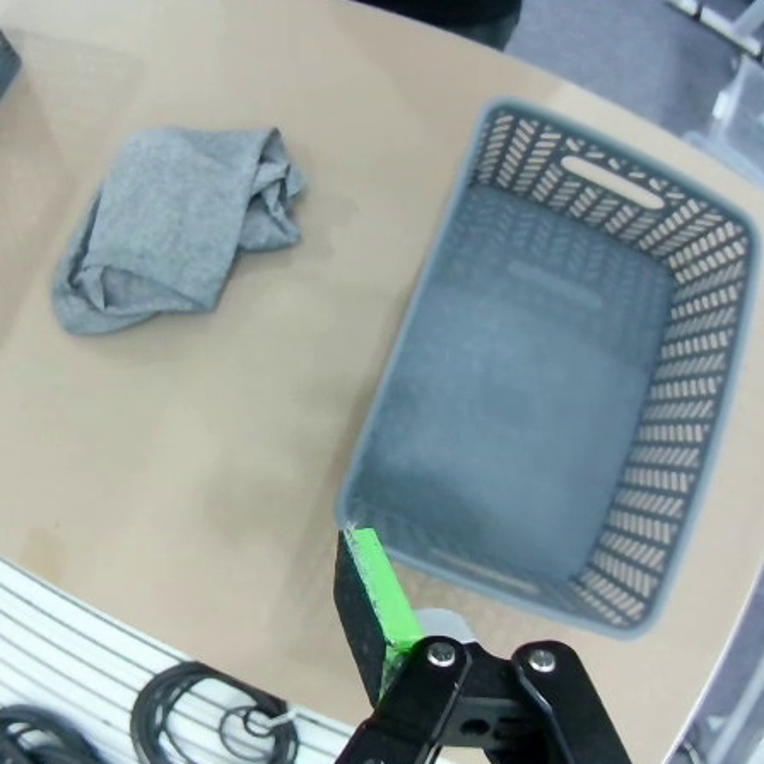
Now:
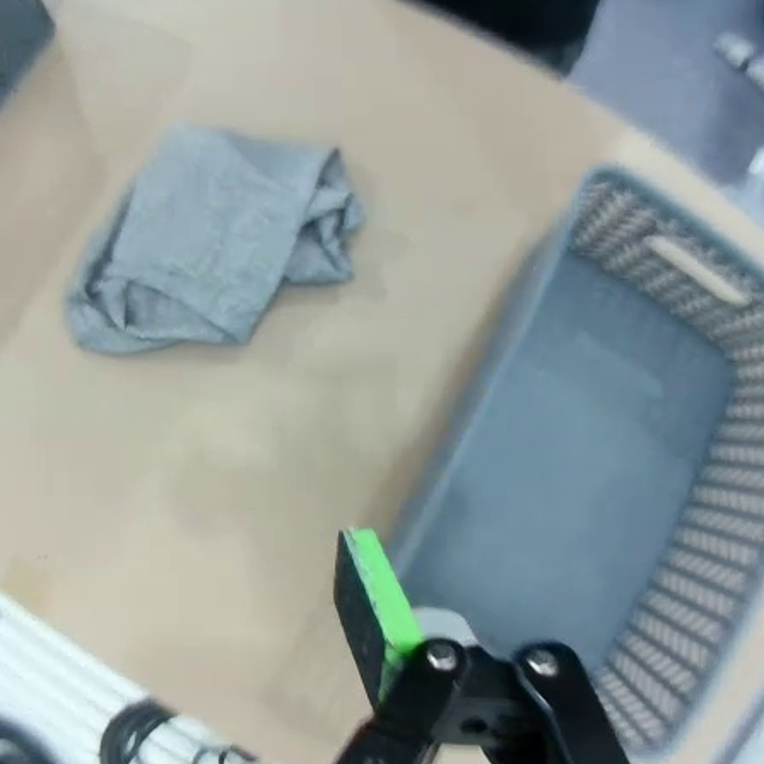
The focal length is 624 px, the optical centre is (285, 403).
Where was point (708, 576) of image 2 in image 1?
[670, 464]
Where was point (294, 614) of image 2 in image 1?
[285, 549]
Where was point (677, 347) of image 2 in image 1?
[613, 262]
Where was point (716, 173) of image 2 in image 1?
[680, 124]
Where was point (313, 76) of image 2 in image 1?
[248, 71]
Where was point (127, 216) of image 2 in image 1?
[97, 212]
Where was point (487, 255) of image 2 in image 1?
[421, 203]
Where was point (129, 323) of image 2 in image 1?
[108, 305]
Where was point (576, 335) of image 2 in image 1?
[513, 263]
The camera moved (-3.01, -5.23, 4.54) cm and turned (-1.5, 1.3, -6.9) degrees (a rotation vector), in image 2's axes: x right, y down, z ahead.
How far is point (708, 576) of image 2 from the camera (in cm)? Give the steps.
Match in image 1: (670, 464)
Lens distortion: too large to triangulate
Depth by eye: about 34.0 cm
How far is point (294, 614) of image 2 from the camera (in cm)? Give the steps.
Match in image 1: (285, 549)
Lens distortion: too large to triangulate
Depth by eye: about 43.3 cm
